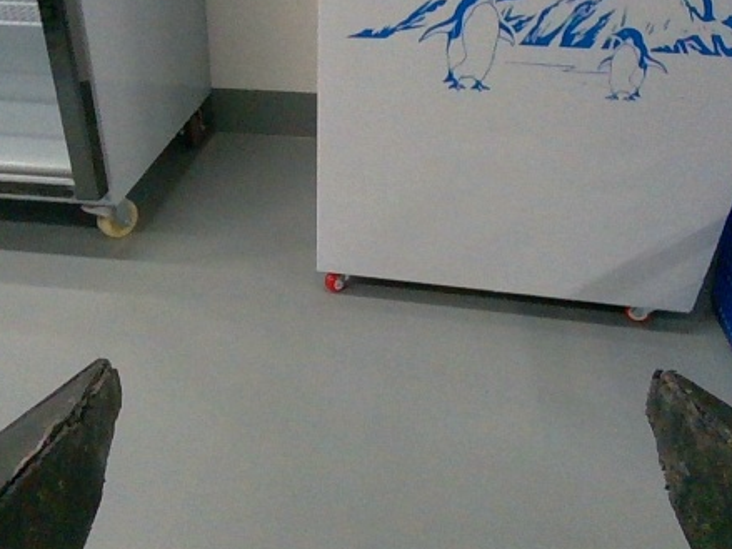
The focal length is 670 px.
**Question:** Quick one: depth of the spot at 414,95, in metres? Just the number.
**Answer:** 0.763

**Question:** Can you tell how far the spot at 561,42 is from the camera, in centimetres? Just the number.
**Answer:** 71.0

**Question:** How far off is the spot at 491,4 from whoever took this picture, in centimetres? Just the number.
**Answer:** 69.7

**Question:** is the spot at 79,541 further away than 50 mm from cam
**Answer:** yes

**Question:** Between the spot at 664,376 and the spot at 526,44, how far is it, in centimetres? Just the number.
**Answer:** 67.9

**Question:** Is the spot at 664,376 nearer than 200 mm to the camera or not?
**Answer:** yes

